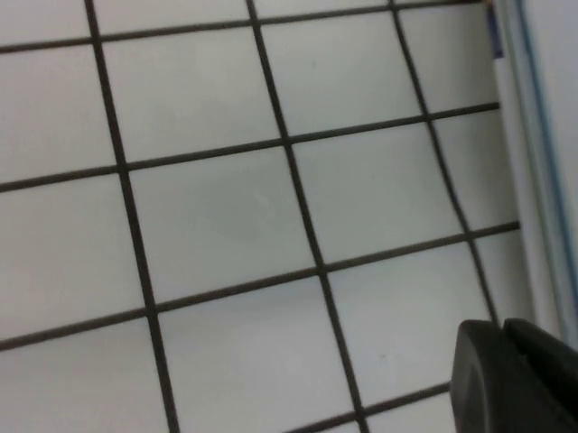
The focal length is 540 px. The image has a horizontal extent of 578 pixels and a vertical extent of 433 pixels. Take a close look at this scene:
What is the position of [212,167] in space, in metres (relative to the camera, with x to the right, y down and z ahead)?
(-0.040, -0.031, 0.298)

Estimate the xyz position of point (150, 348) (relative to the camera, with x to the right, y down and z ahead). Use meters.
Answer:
(-0.068, 0.063, 0.275)

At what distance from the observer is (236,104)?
0.31 metres

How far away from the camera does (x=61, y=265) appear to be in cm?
27.6

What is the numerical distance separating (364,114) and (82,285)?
0.594 ft

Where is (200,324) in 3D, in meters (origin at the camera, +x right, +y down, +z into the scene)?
(-0.044, 0.052, 0.282)

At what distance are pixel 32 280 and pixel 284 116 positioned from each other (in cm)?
15.8

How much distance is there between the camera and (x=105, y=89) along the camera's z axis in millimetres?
298

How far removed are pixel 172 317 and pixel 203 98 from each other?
121 mm

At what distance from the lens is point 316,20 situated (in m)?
0.33

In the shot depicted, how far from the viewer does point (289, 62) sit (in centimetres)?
31.7

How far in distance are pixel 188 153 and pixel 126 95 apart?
0.152 ft

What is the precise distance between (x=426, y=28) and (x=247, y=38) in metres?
0.11

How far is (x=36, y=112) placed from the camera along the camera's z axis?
0.29 meters

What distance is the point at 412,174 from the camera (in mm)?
323

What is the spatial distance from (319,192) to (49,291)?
150 mm

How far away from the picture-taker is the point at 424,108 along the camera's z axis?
32.8 cm

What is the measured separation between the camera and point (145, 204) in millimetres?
290
